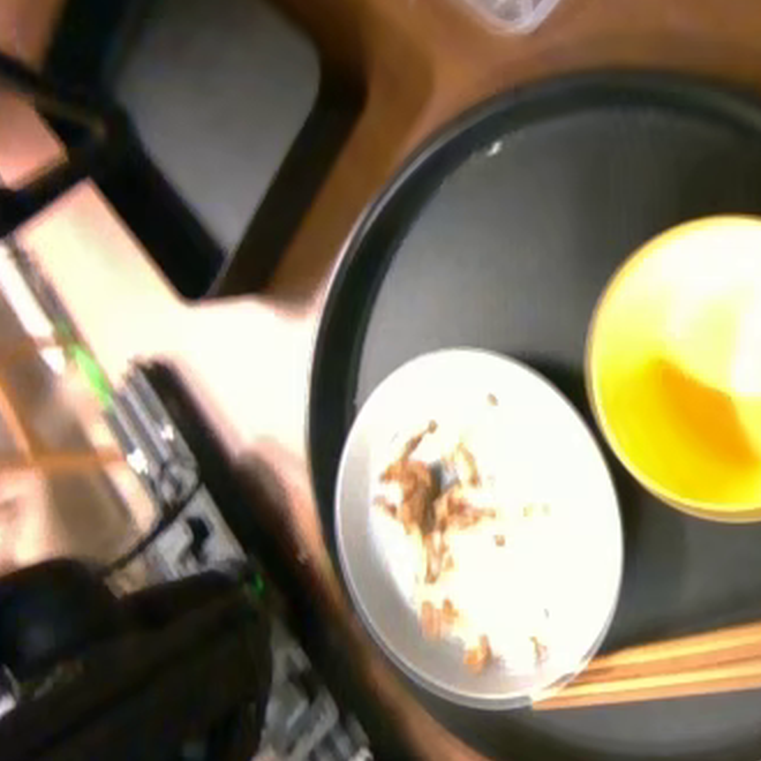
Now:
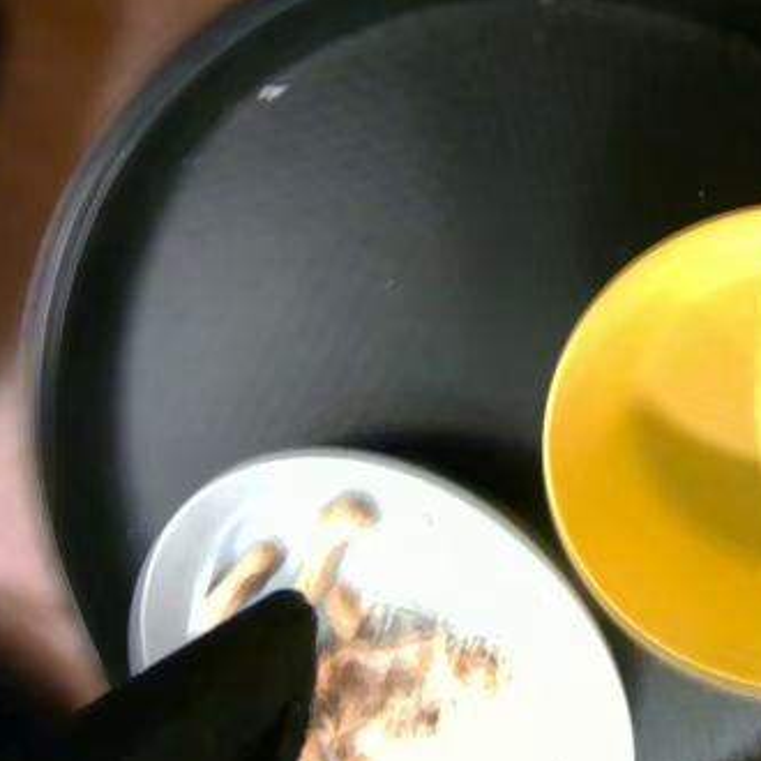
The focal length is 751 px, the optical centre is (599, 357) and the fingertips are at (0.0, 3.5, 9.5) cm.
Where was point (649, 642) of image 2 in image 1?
[646, 484]
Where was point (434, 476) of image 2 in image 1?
[529, 372]
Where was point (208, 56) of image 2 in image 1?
[457, 131]
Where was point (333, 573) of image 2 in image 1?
[462, 436]
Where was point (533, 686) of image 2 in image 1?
[568, 525]
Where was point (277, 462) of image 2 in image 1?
[445, 353]
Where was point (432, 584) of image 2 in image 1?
[519, 450]
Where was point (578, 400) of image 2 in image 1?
[619, 333]
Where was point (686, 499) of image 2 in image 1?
[683, 413]
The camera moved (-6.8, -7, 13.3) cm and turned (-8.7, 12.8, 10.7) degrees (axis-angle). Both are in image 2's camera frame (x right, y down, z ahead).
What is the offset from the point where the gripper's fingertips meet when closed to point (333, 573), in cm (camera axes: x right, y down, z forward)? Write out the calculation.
In image 1: (462, 436)
Lens distortion: small
With the camera's turn undone = (462, 436) rotated by (8.7, -12.8, -10.7) degrees = (288, 365)
Parallax in y = 365 − 573 = -208 px
Pixels from centre = 365 − 357 = 8 px
Depth = (focal length × move down − pixels from centre × move ahead) ÷ parallax = (751 × (-7) − 8 × 13.3) ÷ (-208) = (-5257 − 106.4) ÷ (-208) = -5363.4 ÷ (-208) = 25.8 cm
Right of the camera = (x − centre x) × depth ÷ focal length = (333 − 599) × 25.8 ÷ 751 = -9.1 cm
Down from the camera = (y − centre y) × depth ÷ focal length = (573 − 357) × 25.8 ÷ 751 = 7.4 cm
Offset = (right, down, depth) − fingertips = (-9.1, 7.4, 25.8) − (0.0, 3.5, 9.5) = (-9.1, 3.9, 16.3) cm
If I closed now, would that point be between the fingertips? no
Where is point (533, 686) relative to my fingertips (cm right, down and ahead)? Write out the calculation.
In image 1: (568, 525)
Lens distortion: small
With the camera's turn undone = (568, 525) rotated by (8.7, -12.8, -10.7) degrees = (421, 430)
Parallax in y = 430 − 686 = -256 px
Pixels from centre = 430 − 357 = 73 px
Depth = (focal length × move down − pixels from centre × move ahead) ÷ parallax = (751 × (-7) − 73 × 13.3) ÷ (-256) = (-5257 − 970.9) ÷ (-256) = -6227.9 ÷ (-256) = 24.3 cm
Right of the camera = (x − centre x) × depth ÷ focal length = (533 − 599) × 24.3 ÷ 751 = -2.1 cm
Down from the camera = (y − centre y) × depth ÷ focal length = (686 − 357) × 24.3 ÷ 751 = 10.6 cm
Offset = (right, down, depth) − fingertips = (-2.1, 10.6, 24.3) − (0.0, 3.5, 9.5) = (-2.1, 7.1, 14.8) cm
If I closed now, would that point be between the fingertips? no
